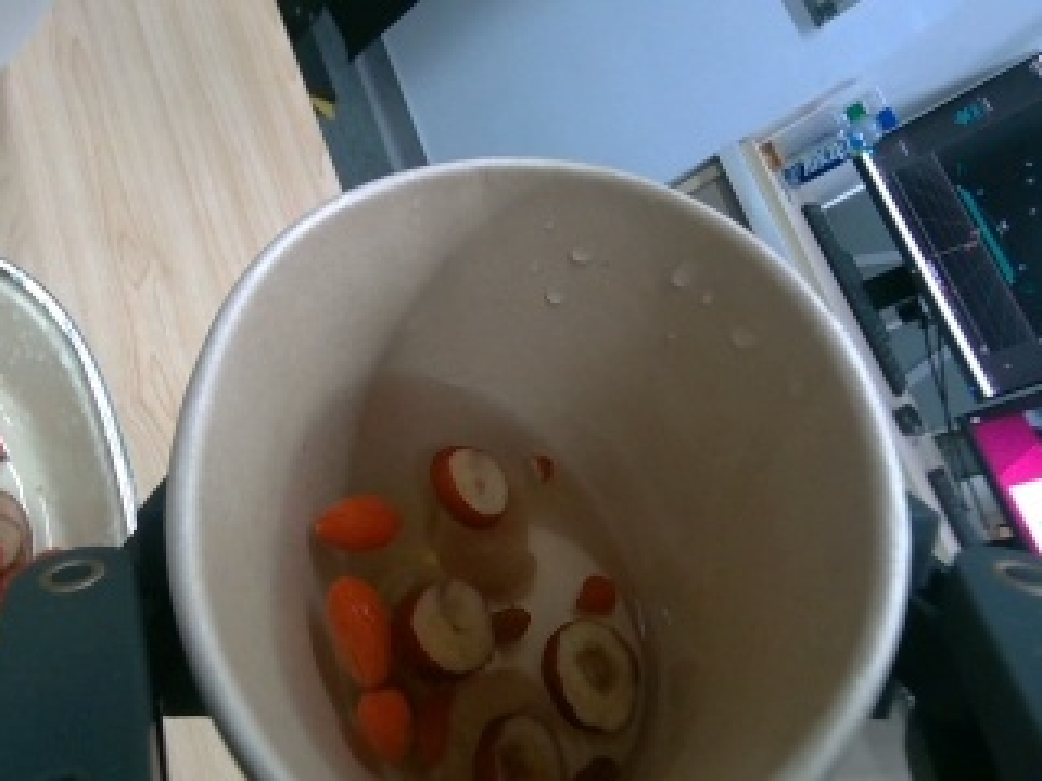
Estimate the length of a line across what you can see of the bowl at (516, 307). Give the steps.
Actual span ≈ 7.4 cm
Edge pixels: (174, 468), (897, 468)
Span in the image = 897 − 174 = 723 px
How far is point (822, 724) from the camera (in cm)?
6.2
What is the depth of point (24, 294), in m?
0.181
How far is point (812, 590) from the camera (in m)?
0.079
